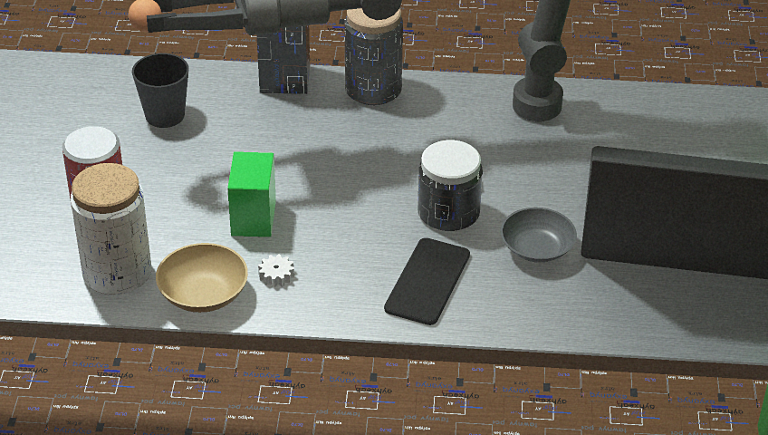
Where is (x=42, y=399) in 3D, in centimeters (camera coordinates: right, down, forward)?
(-61.2, 32.5, 296.1)

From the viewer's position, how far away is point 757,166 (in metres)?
2.27

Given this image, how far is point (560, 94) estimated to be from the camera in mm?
2351

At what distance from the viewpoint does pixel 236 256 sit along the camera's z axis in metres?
2.10

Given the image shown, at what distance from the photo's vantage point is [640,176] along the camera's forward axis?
1.99 m

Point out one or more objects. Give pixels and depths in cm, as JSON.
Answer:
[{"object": "cup", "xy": [162, 88], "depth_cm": 228.0}, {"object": "jar", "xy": [373, 57], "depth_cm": 231.9}]

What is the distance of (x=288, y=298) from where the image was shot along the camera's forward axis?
2.09m

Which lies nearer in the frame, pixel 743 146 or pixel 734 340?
pixel 734 340

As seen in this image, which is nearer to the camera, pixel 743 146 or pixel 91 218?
pixel 91 218

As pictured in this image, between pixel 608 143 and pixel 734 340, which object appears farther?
pixel 608 143

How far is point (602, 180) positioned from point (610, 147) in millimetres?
319

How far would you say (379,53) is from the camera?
7.595 feet

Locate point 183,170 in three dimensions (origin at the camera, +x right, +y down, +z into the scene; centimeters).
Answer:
(-27.5, -6.4, 227.2)

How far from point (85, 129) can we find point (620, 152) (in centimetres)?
73.0

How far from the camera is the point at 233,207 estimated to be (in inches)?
84.28

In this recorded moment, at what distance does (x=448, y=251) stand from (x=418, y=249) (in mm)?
39

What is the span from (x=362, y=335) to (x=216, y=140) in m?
0.43

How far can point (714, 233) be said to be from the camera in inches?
81.09
